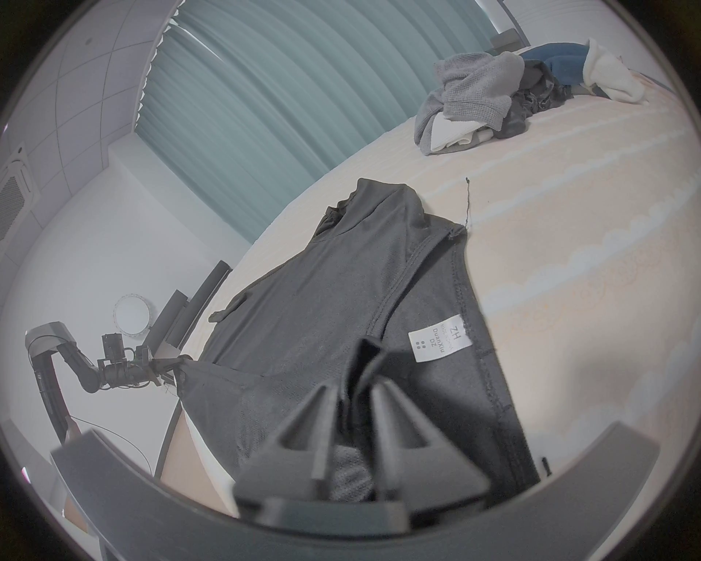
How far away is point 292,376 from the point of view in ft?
0.46

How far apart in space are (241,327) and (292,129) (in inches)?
64.27

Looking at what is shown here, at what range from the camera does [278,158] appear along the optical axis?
146.4 cm

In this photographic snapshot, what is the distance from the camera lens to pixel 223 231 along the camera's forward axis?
2187 mm

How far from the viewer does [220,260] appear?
6.939 ft

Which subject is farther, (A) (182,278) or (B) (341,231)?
(A) (182,278)

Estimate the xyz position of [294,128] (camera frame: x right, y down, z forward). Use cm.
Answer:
(-44.5, -122.2, 123.7)

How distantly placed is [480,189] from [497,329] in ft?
0.46

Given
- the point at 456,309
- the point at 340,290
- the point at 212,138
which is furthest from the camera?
the point at 212,138

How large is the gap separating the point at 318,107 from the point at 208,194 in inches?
68.08

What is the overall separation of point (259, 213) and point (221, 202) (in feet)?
1.85

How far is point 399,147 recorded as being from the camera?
439 millimetres

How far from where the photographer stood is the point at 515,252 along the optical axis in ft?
0.31

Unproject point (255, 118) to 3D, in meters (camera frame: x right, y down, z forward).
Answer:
(-0.796, -1.364, 1.185)

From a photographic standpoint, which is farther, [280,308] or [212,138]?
[212,138]

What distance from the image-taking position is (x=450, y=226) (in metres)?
0.13

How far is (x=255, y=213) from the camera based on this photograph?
2039 mm

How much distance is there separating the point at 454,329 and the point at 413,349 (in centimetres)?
2.5

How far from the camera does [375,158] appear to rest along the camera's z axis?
0.52 metres

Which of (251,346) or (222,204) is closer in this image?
(251,346)

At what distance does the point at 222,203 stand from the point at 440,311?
2675mm

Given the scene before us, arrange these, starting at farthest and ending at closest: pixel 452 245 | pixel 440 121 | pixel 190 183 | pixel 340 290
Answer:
pixel 190 183 > pixel 440 121 > pixel 340 290 > pixel 452 245

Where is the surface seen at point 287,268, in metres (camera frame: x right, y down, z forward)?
(-0.113, -0.023, 0.335)
